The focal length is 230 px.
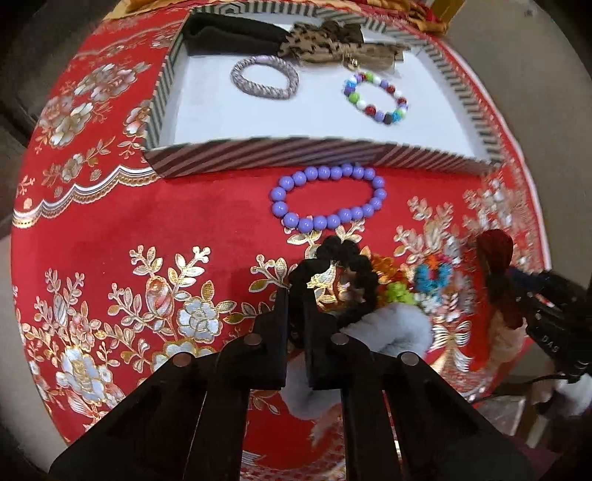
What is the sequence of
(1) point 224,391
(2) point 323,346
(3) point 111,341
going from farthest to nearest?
(3) point 111,341 → (2) point 323,346 → (1) point 224,391

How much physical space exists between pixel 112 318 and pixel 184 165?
0.114m

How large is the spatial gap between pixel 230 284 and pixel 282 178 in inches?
2.90

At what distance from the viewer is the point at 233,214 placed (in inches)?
5.49

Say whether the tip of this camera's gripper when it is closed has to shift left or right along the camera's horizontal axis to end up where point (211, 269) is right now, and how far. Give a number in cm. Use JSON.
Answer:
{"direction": "left", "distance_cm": 4.9}

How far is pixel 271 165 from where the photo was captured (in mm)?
143

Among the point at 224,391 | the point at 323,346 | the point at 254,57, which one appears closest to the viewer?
the point at 224,391

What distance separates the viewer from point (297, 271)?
0.423ft

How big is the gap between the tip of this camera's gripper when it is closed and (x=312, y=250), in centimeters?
3.5

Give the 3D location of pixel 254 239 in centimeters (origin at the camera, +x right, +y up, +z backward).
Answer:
(-2.4, 0.1, -13.9)

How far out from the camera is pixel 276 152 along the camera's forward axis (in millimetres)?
126

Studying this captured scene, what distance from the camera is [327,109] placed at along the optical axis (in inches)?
6.53

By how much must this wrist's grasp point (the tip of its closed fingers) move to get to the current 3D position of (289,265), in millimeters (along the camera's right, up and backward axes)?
(-2, 20, -10)

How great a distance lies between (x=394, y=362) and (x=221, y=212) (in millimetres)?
124

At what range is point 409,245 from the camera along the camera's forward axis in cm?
15.9

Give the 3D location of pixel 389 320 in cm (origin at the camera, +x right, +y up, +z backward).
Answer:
(4.8, -3.9, -10.1)

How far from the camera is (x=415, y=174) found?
17.4cm

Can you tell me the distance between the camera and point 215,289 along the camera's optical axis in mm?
130

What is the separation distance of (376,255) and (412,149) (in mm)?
79

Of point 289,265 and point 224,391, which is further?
point 289,265

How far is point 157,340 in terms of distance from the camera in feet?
0.383

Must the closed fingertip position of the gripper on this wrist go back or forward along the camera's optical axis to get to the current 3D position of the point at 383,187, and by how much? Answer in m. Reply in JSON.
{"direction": "forward", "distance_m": 0.025}

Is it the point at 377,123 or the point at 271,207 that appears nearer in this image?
the point at 271,207

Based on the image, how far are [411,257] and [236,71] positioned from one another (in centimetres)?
21.2

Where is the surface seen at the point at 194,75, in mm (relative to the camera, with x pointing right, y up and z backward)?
(-90, 152, -152)

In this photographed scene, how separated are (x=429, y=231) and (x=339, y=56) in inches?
7.60

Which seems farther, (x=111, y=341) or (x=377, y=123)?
(x=377, y=123)
